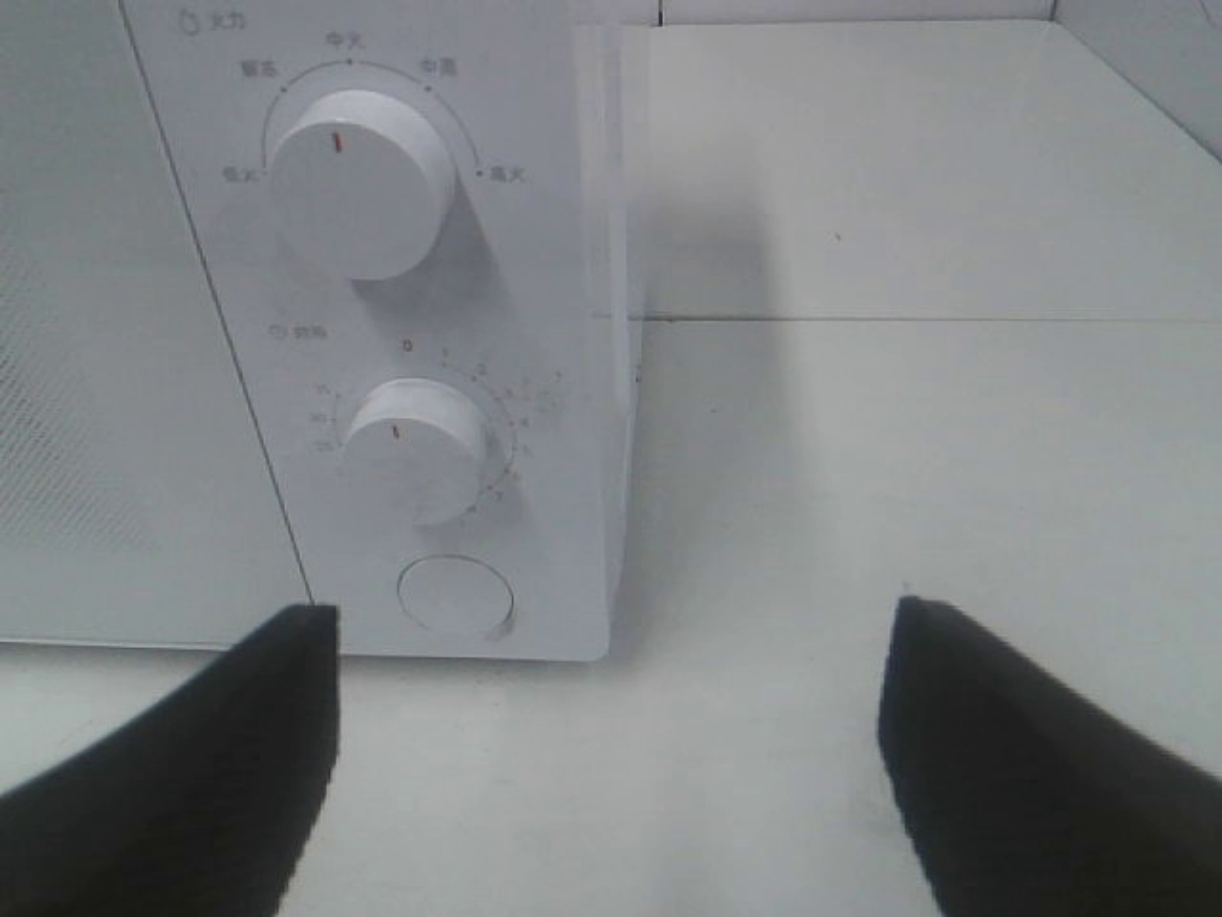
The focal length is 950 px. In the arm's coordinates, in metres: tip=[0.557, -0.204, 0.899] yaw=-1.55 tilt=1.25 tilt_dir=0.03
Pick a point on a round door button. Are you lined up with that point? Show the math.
Round door button: at (453, 597)
Where the gripper would land if lowered vertically: below the picture
Offset right in the picture ≈ -0.047 m
Offset up in the picture ≈ 0.119 m
Picture right, in the arm's axes = (cos(yaw), sin(yaw)) = (cos(-1.55), sin(-1.55)) = (0.021, -1.000)
Picture up, in the arm's axes = (-sin(yaw), cos(yaw)) = (1.000, 0.021)
Move = offset right × picture right + offset up × picture up = -0.047 × (0.021, -1.000) + 0.119 × (1.000, 0.021) = (0.118, 0.049) m
New position = tip + move = (0.557, -0.204) + (0.118, 0.049) = (0.675, -0.155) m
Length of the move = √(0.118² + 0.049²) = 0.128 m
Lined up (within 0.02 m)? 0.128 ≥ 0.02, so no
